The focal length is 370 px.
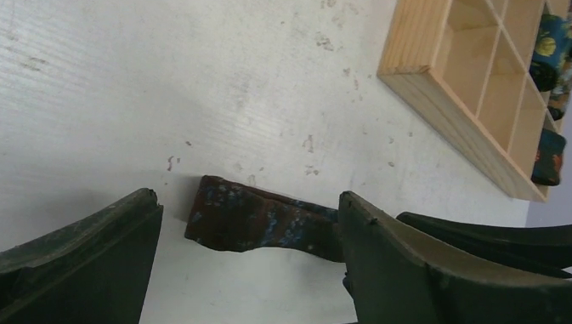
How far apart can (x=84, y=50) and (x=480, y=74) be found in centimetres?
37.0

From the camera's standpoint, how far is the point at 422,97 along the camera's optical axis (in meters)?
0.35

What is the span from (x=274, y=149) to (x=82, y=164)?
127 mm

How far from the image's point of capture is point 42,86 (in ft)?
0.52

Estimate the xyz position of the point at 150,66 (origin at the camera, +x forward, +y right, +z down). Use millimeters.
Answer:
(193, -74, -52)

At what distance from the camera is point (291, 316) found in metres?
0.30

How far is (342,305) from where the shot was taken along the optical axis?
1.122 feet

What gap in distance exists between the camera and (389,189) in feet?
1.23

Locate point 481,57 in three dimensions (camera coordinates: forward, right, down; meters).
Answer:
(0.393, 0.202, -0.109)

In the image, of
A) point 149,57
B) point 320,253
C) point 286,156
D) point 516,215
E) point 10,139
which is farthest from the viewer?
point 516,215

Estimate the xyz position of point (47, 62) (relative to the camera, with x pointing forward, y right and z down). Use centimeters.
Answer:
(15.9, -11.0, -4.6)

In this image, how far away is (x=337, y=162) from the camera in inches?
12.33

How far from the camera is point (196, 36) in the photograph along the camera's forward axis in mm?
210

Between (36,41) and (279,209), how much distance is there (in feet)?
0.52

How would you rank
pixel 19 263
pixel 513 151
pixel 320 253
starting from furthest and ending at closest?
pixel 513 151 → pixel 320 253 → pixel 19 263

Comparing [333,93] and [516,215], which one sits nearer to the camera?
[333,93]

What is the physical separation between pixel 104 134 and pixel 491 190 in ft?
1.87

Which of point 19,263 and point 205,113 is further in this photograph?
point 205,113

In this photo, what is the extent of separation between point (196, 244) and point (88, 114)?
0.329ft

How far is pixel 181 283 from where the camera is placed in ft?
0.73

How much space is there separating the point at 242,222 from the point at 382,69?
0.20 m

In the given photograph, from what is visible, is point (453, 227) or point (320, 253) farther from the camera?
point (320, 253)

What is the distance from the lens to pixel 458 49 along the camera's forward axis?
1.352 ft
